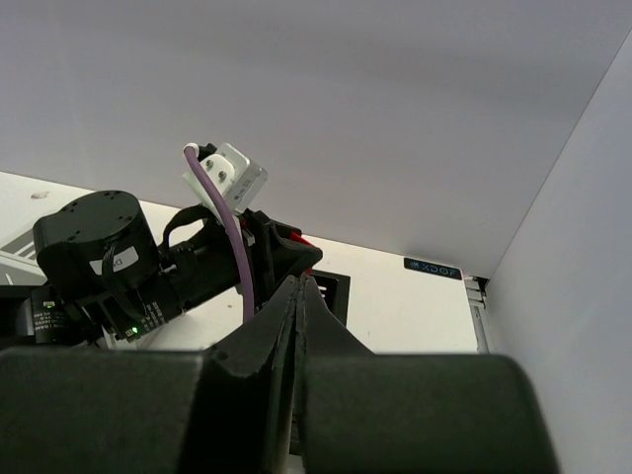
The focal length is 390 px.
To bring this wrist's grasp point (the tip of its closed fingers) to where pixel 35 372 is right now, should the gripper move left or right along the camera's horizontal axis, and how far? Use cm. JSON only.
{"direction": "left", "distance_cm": 1.8}

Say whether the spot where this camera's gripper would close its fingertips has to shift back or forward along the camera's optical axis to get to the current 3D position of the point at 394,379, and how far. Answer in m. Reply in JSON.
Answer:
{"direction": "back", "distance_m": 0.117}

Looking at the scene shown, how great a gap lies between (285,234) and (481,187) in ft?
1.294

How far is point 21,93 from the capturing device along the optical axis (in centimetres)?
68.1

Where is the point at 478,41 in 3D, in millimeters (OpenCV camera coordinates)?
(222, -275, 524)

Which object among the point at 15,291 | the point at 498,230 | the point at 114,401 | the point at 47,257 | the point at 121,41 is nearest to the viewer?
the point at 114,401

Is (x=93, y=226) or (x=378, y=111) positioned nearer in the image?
(x=93, y=226)

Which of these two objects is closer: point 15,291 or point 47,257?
point 47,257

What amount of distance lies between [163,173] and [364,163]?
1.243 ft

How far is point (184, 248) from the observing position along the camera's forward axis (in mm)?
306

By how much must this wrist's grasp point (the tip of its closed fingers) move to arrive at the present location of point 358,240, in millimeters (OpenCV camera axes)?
(88, -21, 597)

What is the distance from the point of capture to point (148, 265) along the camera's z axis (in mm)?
272

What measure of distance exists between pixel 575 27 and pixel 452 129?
0.628ft

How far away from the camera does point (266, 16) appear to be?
548 millimetres

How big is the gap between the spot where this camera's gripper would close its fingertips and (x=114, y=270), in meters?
0.161

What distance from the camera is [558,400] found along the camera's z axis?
0.474m

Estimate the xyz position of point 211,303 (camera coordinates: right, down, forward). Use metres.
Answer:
(-0.160, 0.093, 0.591)

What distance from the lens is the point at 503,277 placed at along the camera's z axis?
694 millimetres

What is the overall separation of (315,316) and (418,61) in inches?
21.56

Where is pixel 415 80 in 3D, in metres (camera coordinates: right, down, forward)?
(0.145, -0.239, 0.566)

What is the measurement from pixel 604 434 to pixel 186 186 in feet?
2.345

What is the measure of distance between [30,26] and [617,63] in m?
0.865

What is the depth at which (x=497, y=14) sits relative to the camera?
503mm

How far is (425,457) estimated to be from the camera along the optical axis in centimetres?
2.9

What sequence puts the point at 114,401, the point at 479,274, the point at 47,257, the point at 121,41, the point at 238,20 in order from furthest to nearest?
the point at 479,274 → the point at 121,41 → the point at 238,20 → the point at 47,257 → the point at 114,401

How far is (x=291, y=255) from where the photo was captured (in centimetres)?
36.2
